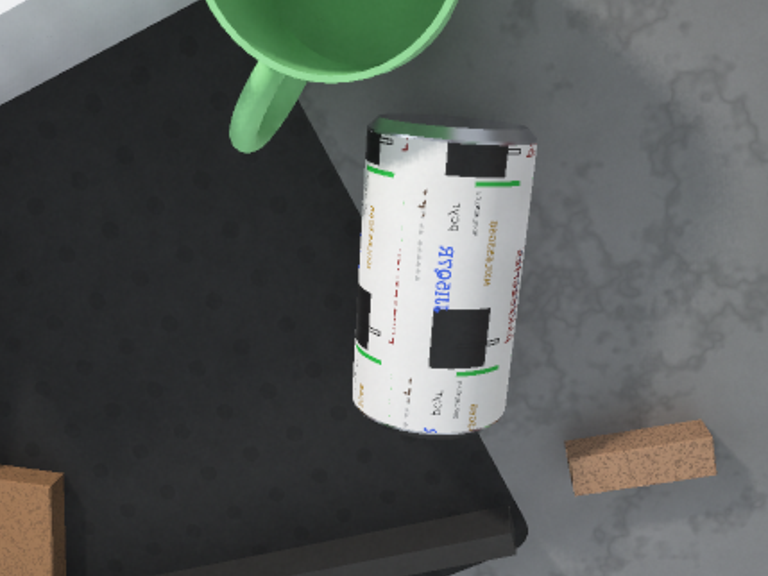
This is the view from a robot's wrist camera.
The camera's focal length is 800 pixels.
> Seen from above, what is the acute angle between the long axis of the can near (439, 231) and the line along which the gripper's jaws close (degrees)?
roughly 86°
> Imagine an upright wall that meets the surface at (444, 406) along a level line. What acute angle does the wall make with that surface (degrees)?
roughly 77°
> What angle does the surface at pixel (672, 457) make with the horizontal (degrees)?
roughly 0°
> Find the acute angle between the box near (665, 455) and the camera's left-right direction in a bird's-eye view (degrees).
roughly 13°
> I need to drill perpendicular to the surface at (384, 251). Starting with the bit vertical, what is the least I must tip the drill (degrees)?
roughly 41°
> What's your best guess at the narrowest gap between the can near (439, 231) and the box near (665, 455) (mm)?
roughly 45mm
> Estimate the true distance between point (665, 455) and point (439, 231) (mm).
roughly 157mm
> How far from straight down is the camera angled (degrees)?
roughly 17°
